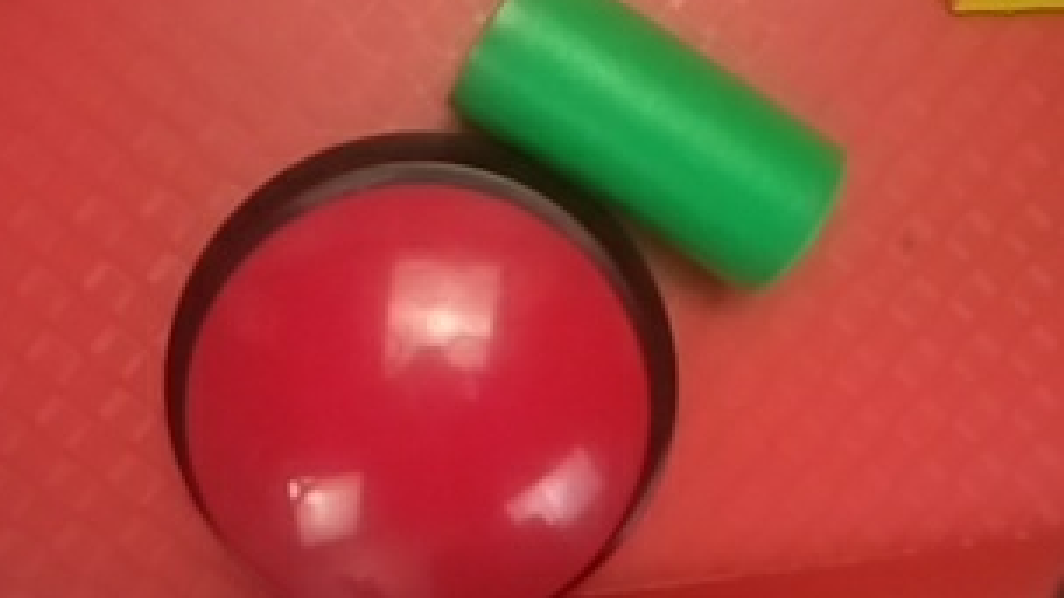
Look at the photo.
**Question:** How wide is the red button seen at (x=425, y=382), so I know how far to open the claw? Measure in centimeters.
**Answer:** Around 7.0 cm across.

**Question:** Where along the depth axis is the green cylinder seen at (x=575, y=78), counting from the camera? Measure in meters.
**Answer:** I'd estimate 0.174 m.

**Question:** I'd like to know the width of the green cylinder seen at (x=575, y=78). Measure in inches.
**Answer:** Probably around 1.0 in.

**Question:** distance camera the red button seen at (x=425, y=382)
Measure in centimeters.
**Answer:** 16.7 cm or so.

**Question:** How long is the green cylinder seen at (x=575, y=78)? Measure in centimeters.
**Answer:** close to 5.9 cm

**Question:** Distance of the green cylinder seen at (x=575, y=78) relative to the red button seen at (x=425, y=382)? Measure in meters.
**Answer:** They're about 0.051 m apart.

